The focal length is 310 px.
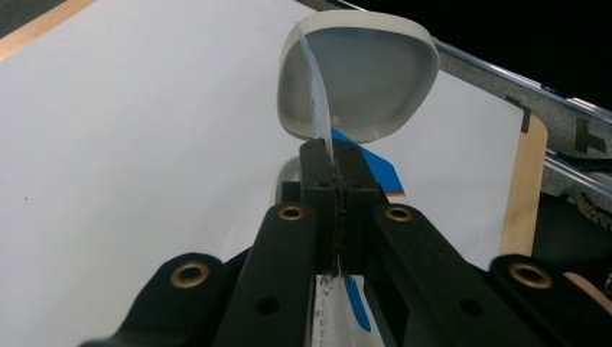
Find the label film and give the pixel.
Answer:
[318,109]

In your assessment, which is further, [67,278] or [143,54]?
[143,54]

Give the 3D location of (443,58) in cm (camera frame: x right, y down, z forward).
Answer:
(57.5, -48.0, 130.3)

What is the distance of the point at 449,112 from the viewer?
360 mm

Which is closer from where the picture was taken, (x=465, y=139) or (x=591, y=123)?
(x=465, y=139)

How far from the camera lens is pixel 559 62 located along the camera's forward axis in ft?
3.886

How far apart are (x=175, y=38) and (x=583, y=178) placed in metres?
1.409

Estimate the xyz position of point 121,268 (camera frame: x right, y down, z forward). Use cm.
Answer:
(-13.9, 7.1, 23.5)

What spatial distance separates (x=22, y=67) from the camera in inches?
11.94

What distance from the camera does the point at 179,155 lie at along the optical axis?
0.285 meters

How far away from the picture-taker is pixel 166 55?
33.7 cm

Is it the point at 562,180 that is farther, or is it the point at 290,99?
the point at 562,180

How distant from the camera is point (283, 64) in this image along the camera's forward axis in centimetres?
13.8

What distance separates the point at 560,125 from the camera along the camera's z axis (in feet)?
4.297

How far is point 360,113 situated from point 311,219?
11.4 centimetres

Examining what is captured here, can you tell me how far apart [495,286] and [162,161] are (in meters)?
0.276

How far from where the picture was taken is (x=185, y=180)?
0.902 ft

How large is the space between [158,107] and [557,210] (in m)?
0.433
